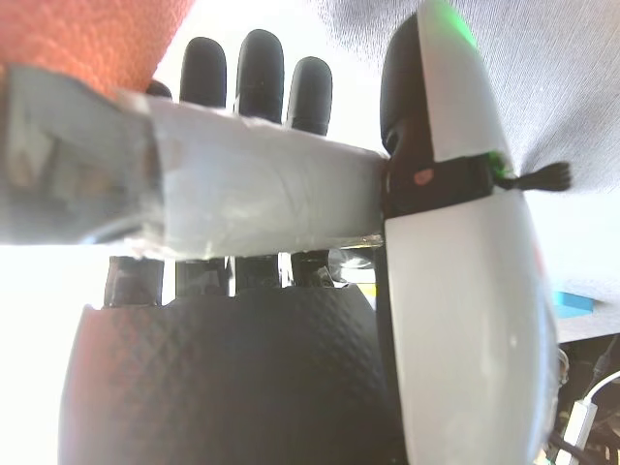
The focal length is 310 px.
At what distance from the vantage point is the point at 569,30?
0.099 metres

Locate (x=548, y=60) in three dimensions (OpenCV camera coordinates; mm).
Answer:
(90, -72, 111)

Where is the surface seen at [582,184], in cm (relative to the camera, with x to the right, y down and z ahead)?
(15.1, -3.6, 16.4)

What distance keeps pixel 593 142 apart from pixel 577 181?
32 millimetres

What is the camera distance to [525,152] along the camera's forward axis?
6.21 inches

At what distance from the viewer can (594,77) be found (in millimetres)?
111

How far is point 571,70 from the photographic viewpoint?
0.111m

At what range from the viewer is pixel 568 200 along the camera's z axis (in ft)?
0.593

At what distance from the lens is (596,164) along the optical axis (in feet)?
0.483

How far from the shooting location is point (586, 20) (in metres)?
0.095

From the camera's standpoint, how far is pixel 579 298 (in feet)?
0.994

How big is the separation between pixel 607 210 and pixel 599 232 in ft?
0.103

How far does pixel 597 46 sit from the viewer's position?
101 millimetres

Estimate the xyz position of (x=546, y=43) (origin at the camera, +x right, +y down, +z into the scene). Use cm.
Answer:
(8.6, -7.5, 10.6)
